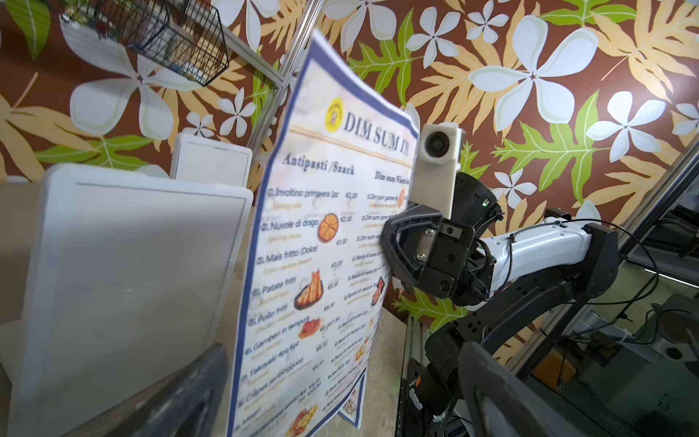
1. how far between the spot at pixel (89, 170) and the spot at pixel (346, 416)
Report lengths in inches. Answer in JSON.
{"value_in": 16.0}
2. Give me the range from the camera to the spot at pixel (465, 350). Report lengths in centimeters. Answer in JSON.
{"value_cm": 9.3}
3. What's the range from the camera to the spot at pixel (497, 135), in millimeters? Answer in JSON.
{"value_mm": 653}
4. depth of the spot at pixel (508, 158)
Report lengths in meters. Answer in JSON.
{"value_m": 0.650}
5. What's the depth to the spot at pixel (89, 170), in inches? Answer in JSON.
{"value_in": 6.6}
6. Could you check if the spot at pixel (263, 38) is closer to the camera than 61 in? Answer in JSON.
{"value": true}
